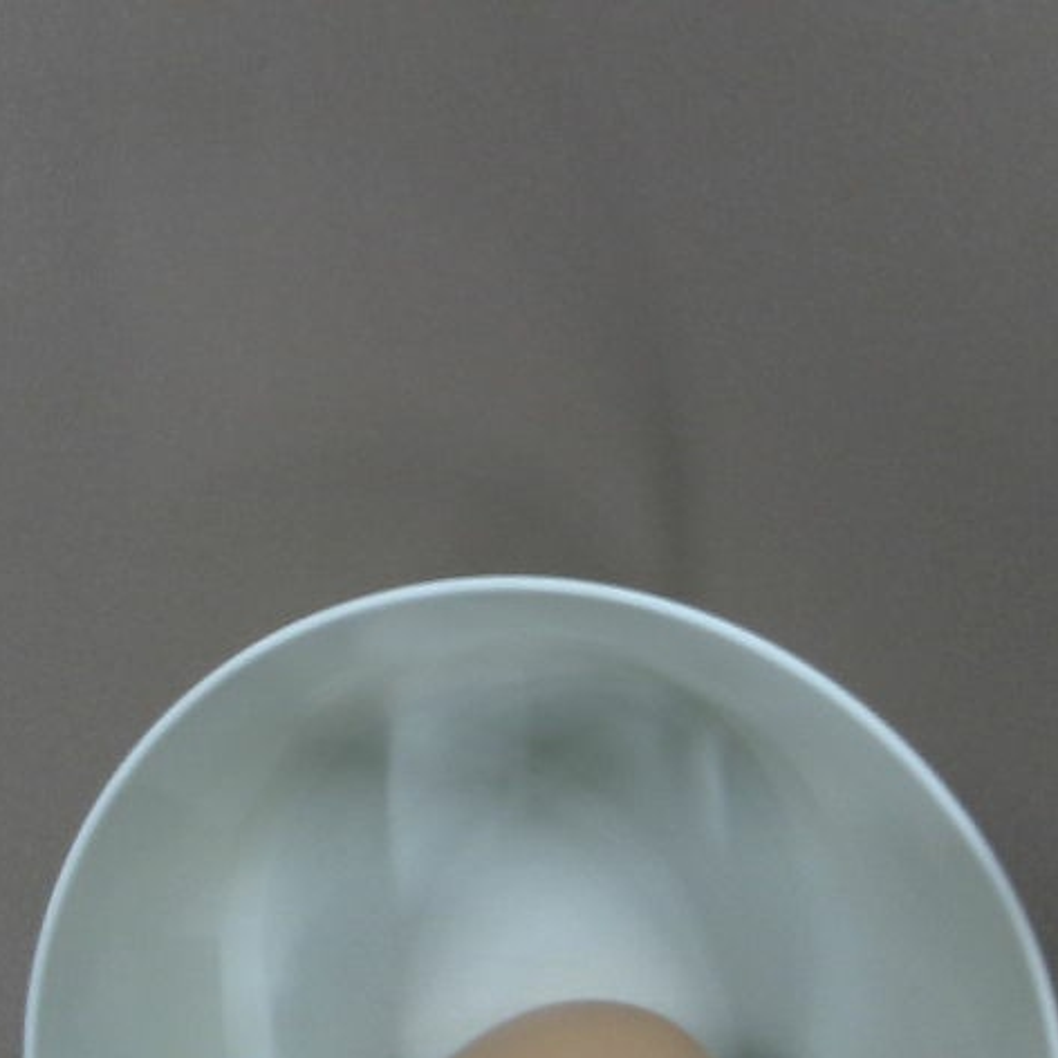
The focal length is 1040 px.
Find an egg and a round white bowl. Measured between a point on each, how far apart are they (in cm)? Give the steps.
Egg: at (577, 1036), depth ≈ 15.3 cm
Round white bowl: at (460, 805), depth ≈ 16.3 cm
Offset across the image ≈ 3.6 cm
Depth offset = 16.3 - 15.3 = 1.0 cm
Straight-line distance = √(offset across the image² + depth offset²) = √(3.6² + 1.0²) = 3.7 cm
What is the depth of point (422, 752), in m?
0.163
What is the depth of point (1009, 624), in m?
0.156
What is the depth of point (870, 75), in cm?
16.1
